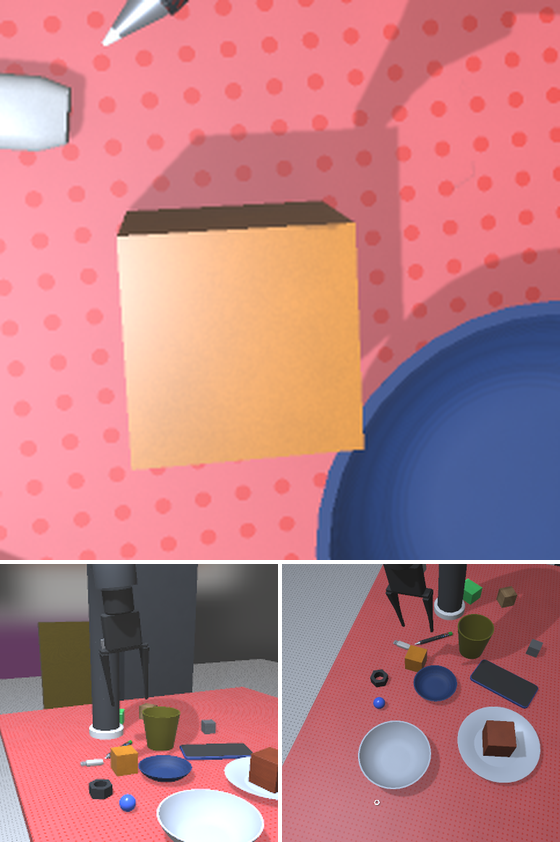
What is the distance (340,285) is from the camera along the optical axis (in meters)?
0.202

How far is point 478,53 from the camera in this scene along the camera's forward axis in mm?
242

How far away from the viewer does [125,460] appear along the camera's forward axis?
9.84 inches

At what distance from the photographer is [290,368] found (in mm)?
204

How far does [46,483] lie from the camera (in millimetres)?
249

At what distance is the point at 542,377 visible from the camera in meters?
0.252

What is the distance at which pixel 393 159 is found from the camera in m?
0.244
